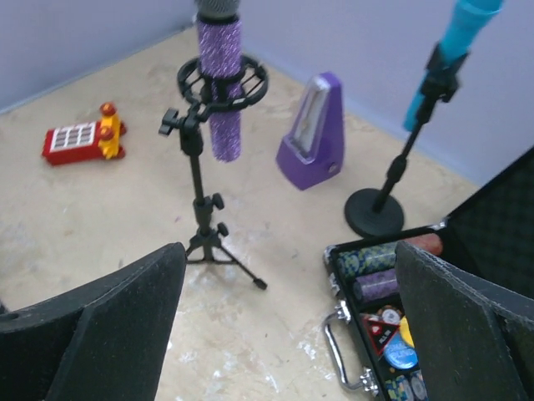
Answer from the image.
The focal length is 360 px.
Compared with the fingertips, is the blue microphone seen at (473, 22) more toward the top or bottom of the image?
top
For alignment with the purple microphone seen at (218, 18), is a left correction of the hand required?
yes
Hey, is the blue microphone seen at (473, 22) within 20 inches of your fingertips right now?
yes
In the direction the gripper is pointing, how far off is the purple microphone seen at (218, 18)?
~24 centimeters
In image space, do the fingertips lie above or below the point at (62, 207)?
below
